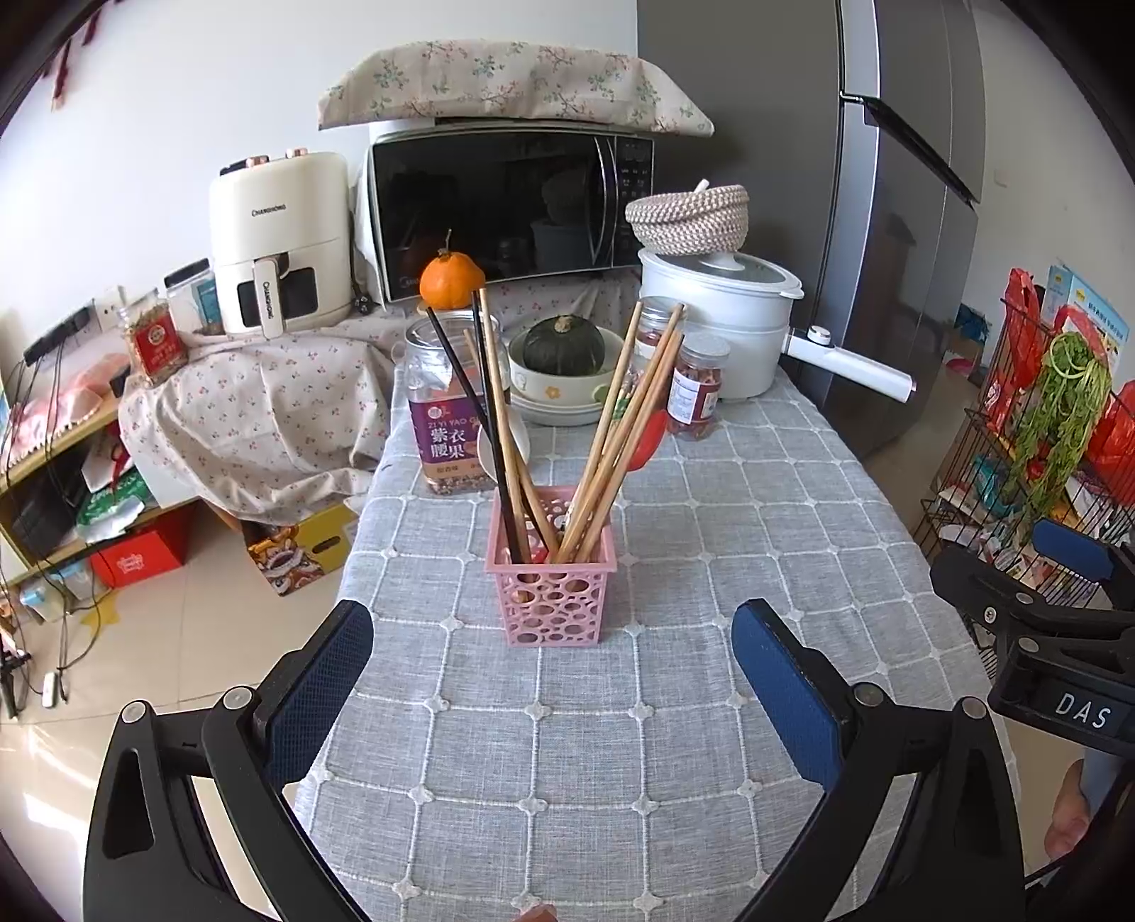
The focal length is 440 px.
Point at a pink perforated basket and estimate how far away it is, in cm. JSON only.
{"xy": [550, 603], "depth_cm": 27.5}
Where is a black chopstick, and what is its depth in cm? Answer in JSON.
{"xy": [498, 452], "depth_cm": 28.2}
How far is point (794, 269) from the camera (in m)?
0.609
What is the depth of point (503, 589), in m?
0.265
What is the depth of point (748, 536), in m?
0.396
